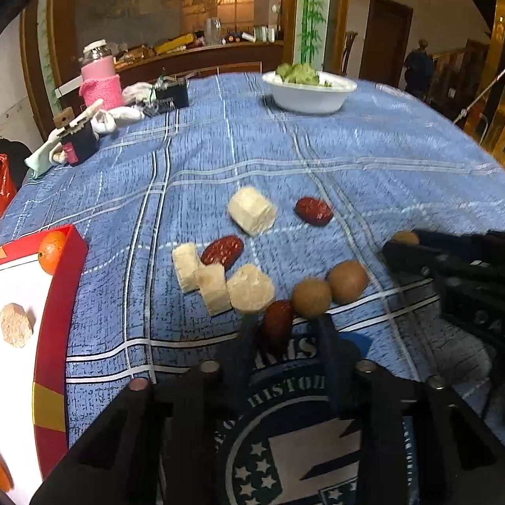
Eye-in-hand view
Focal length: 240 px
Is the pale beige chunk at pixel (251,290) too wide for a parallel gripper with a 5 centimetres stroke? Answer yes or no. no
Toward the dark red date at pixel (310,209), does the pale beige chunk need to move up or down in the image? up
